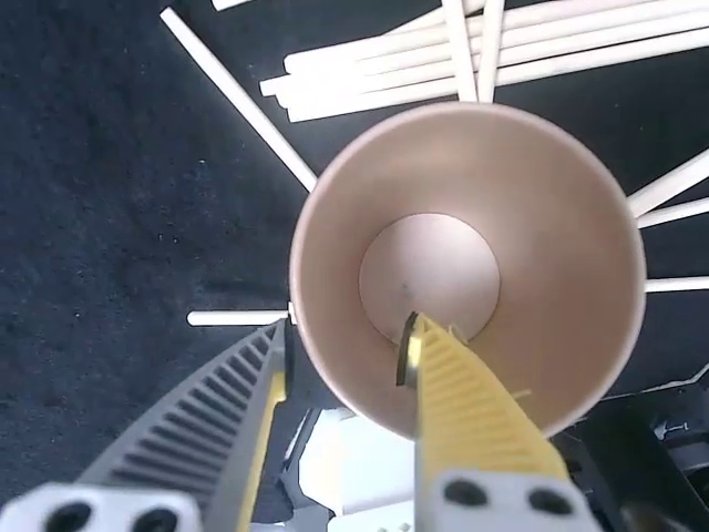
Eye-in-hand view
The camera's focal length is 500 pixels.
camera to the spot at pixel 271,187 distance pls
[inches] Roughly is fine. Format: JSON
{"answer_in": 8}
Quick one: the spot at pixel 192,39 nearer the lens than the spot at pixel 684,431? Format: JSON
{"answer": true}
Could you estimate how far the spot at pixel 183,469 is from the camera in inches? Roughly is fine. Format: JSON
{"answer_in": 3}
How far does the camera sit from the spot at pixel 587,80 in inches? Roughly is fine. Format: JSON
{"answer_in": 7}
